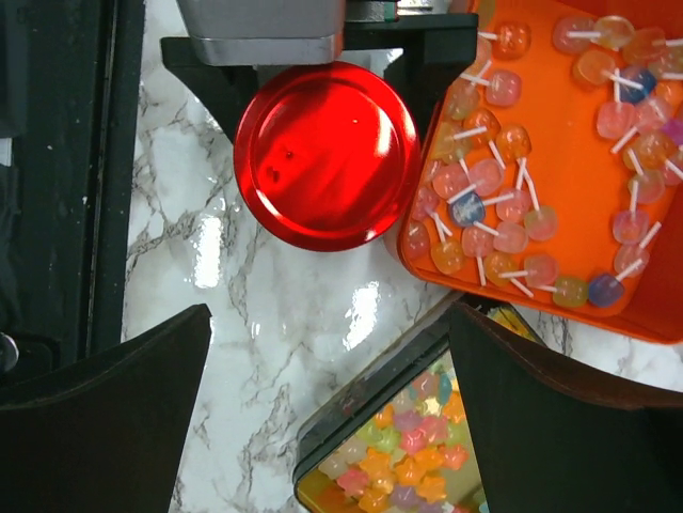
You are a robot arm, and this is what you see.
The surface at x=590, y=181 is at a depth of 0.274 meters.
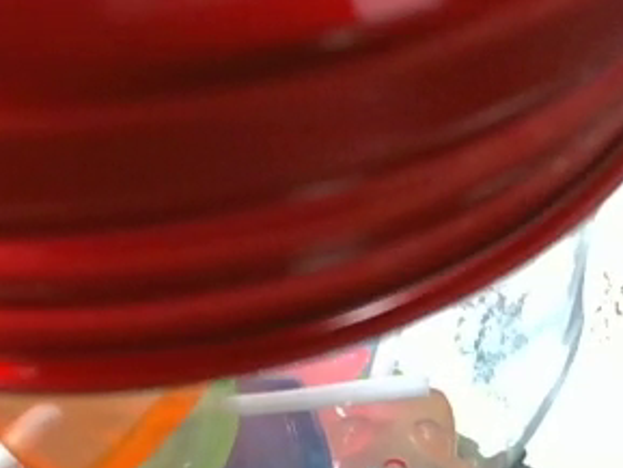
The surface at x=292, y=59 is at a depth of 0.044 meters.
